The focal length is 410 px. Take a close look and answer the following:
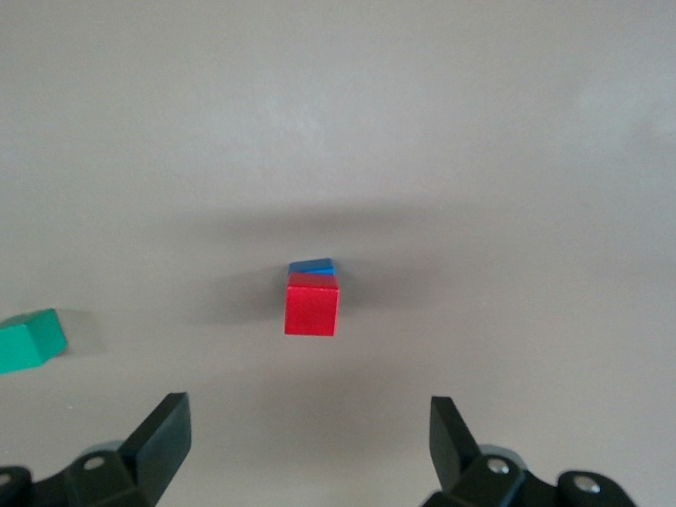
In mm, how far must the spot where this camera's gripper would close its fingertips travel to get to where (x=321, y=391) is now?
363

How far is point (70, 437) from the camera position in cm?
49.7

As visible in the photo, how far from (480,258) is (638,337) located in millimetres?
248

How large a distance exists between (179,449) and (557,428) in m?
0.563

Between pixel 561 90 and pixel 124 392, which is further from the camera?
pixel 124 392

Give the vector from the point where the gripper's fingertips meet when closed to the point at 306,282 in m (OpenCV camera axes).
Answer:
(-0.022, -0.034, 0.228)

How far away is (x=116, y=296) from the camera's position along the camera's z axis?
0.465 metres

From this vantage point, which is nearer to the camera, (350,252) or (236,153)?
(236,153)

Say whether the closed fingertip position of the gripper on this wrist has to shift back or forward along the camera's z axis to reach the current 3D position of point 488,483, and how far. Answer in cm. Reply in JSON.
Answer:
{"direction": "back", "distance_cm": 6.6}

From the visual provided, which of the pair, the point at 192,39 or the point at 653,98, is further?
the point at 653,98

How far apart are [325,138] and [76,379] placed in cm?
40.8

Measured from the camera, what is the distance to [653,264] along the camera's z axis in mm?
508

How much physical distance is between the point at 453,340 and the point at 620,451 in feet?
1.000

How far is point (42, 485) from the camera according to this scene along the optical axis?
102mm

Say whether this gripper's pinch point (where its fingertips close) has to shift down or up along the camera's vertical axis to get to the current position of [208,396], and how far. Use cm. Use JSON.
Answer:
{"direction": "down", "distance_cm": 11.4}

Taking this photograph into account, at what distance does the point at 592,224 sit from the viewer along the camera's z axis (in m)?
0.491

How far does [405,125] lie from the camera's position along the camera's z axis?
44.9 cm

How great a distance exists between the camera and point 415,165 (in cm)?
45.9

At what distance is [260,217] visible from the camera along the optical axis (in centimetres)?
45.8

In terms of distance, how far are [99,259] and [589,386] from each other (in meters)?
0.630

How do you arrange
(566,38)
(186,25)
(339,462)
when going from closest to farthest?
1. (186,25)
2. (566,38)
3. (339,462)

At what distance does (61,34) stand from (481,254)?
504 mm

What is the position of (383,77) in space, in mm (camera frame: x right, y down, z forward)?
(46, -190, 437)

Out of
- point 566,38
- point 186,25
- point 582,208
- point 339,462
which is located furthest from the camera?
point 339,462

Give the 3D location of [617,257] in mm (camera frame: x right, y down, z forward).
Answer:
(343, 2, 502)

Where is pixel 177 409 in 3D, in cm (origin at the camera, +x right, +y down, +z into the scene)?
(-5.5, 5.2, 13.8)

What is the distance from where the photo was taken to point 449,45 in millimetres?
435
